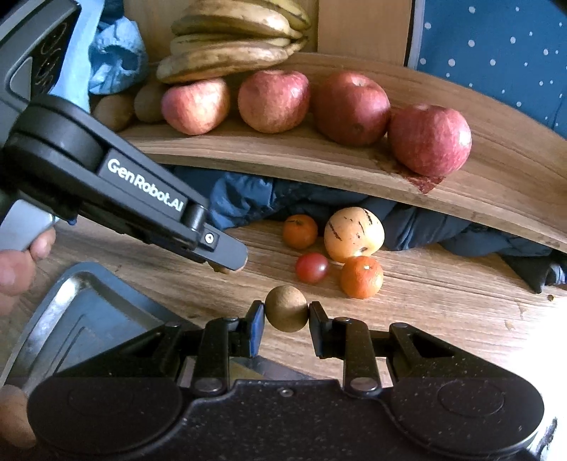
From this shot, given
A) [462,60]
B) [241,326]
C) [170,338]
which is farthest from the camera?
[462,60]

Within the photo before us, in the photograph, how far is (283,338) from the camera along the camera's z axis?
176mm

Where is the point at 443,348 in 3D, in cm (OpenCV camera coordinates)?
(5.0, 3.3, 6.9)

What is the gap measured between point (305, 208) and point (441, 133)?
127 millimetres

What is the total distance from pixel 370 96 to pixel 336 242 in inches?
4.65

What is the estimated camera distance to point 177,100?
0.191 meters

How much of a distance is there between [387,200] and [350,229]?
48 millimetres

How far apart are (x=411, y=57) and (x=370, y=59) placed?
0.136ft

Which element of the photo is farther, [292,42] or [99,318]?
[292,42]

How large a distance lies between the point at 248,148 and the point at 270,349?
0.523 feet

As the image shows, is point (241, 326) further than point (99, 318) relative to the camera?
No

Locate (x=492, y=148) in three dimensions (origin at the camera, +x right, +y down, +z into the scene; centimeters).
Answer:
(21.8, -10.2, 20.6)

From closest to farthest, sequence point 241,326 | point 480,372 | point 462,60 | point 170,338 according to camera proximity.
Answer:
point 480,372, point 170,338, point 241,326, point 462,60

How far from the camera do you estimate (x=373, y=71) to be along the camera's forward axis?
0.663ft

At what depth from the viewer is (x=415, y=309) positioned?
18.7cm

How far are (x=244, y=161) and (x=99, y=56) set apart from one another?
240 mm

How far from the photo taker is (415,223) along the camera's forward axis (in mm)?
204

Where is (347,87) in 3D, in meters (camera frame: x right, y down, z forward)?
(0.047, -0.123, 0.178)

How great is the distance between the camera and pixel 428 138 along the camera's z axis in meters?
0.156

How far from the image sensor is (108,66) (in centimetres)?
20.6

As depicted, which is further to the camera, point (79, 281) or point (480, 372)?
point (79, 281)

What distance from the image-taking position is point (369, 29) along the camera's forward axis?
0.179m

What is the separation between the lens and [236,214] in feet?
0.748
